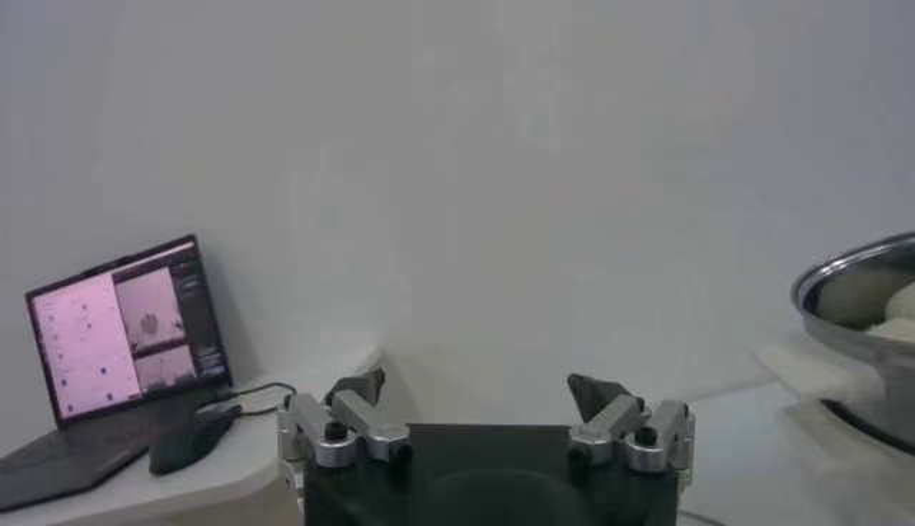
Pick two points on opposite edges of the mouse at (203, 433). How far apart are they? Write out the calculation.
Real size ≈ 11.2 cm
Endpoints: (149, 464), (239, 413)
Size in pixels = √((239 - 149)² + (464 - 413)²) = 103 px
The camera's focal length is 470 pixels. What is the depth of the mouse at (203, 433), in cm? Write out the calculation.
Distance = focal length × real size / size in pixels = 470 × 11.2 / 103 = 51.1 cm
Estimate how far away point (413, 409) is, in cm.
75.3
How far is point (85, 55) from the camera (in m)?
0.752
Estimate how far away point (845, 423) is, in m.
0.332
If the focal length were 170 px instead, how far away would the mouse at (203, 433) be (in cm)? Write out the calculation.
Distance = focal length × real size / size in pixels = 170 × 11.2 / 103 = 18.5 cm
